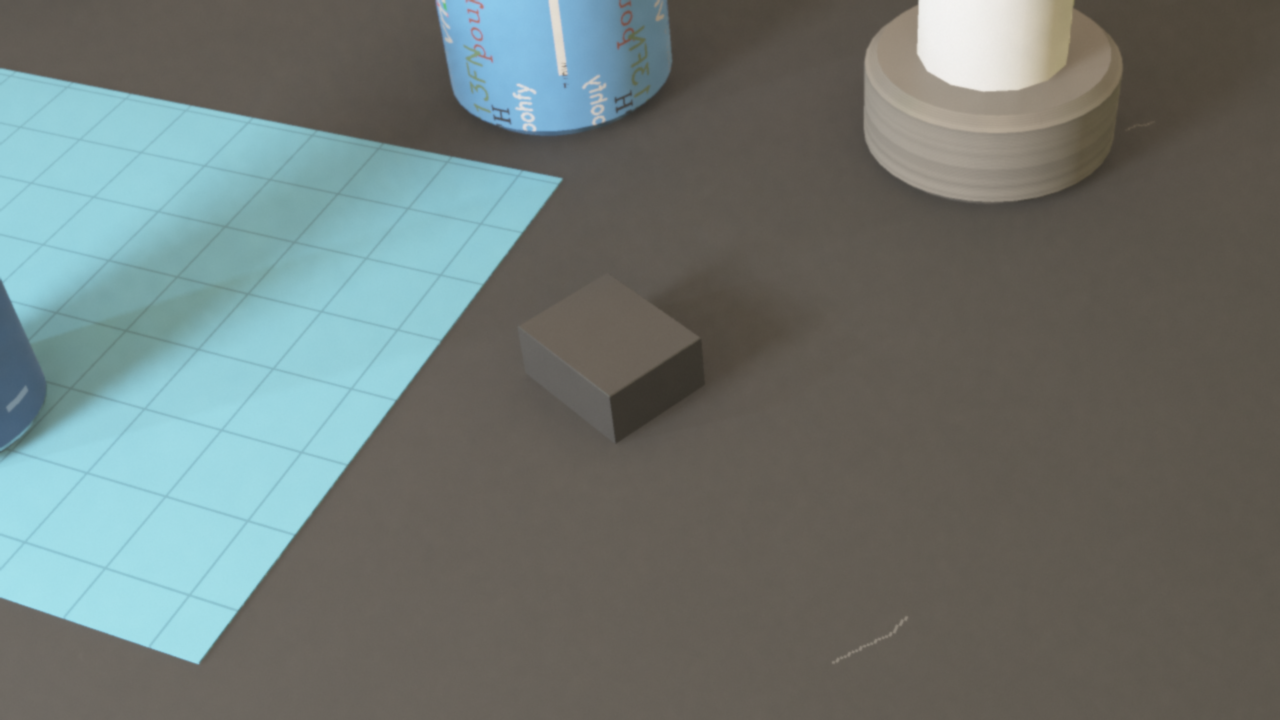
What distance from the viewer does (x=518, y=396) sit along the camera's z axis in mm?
492

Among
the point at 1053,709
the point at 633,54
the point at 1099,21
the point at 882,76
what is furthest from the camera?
the point at 1099,21

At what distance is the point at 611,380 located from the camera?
0.466 metres

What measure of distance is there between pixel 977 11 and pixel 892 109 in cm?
4.3

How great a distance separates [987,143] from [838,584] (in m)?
0.168

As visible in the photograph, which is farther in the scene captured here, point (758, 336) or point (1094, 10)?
point (1094, 10)

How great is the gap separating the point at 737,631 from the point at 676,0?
316 millimetres

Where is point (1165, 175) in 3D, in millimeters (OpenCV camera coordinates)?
(174, -61, 545)

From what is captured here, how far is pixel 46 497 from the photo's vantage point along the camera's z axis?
1.562ft

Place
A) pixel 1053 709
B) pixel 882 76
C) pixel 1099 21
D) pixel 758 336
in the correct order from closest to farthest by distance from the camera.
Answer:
pixel 1053 709 < pixel 758 336 < pixel 882 76 < pixel 1099 21

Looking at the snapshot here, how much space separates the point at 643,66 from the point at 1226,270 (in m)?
0.209

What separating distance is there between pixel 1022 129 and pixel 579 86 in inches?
6.04

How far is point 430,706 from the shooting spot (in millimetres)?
411

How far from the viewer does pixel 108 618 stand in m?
0.440

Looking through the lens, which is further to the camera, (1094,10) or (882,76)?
(1094,10)

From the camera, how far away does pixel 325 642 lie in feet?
1.408

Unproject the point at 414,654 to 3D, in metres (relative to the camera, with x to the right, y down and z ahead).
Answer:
(-0.058, 0.076, 0.424)

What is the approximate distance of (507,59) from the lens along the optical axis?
0.566m

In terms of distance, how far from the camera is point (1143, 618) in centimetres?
41.3

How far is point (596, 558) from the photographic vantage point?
1.452 ft

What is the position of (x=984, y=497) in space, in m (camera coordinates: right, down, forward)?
(0.094, 0.037, 0.447)

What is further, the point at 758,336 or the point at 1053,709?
the point at 758,336

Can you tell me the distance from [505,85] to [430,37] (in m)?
0.089
